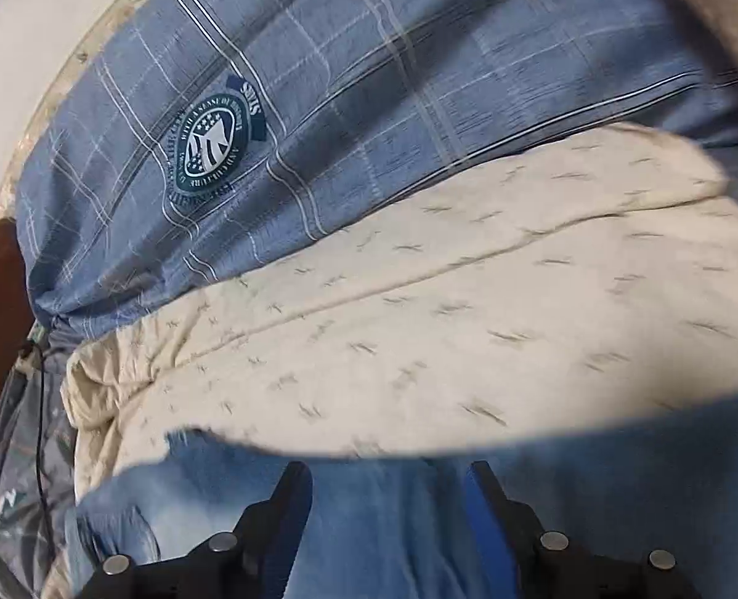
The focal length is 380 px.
[request] How far away does the spot at (154, 141) sit from the point where this was shot? I need it in cm.
[reply] 40.6 centimetres
[request] How far is the spot at (612, 503) from the spot at (154, 141)? I need it in cm.
[reply] 56.3 centimetres
[request] Which is nearer to the camera, would you say: the spot at (169, 108) or the spot at (554, 96)?
[reply] the spot at (554, 96)
[request] Depth-wise, which is further back, the spot at (493, 509) or the spot at (132, 228)?
[reply] the spot at (132, 228)
[request] How far back from the lens is the spot at (529, 261)? I need it in cm.
[reply] 23.2 centimetres
